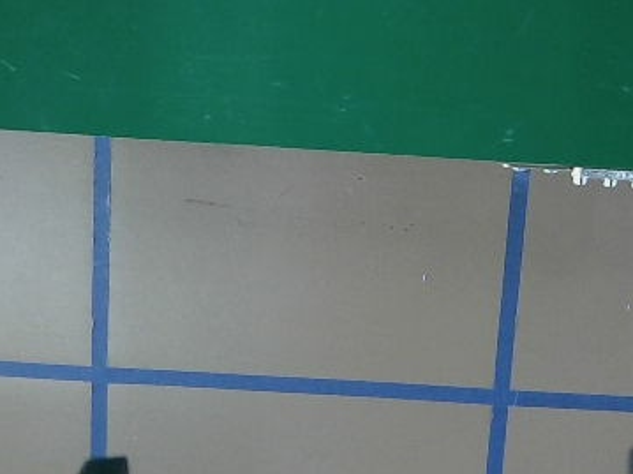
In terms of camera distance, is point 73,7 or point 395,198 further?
point 395,198

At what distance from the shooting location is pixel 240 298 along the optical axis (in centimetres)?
49.4

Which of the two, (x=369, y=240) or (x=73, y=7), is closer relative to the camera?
(x=73, y=7)

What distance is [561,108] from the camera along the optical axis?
1.301 feet

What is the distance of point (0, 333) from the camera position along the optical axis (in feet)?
1.66

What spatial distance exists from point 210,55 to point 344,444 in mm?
256

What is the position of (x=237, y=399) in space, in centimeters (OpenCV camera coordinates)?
(-4.9, 9.9, 50.9)

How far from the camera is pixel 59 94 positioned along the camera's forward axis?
40.3cm

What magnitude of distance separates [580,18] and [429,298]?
185 mm

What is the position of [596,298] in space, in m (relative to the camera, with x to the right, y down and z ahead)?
(0.165, 0.036, 0.485)

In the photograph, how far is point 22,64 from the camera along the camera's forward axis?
40.0 cm

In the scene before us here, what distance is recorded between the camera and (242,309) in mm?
495

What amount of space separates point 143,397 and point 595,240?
0.29 metres

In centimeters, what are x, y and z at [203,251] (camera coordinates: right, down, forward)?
(-6.7, 0.8, 48.8)

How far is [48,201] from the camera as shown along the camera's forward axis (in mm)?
484

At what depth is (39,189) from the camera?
19.01 inches

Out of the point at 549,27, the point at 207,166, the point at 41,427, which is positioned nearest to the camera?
the point at 549,27

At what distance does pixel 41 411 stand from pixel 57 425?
0.043ft

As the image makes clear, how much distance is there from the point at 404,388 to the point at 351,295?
2.62 inches

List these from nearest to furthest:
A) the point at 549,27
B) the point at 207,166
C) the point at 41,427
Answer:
the point at 549,27 → the point at 207,166 → the point at 41,427

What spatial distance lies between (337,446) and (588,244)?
0.20 meters

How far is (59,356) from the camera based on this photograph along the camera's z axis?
0.51m

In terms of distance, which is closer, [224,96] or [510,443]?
[224,96]
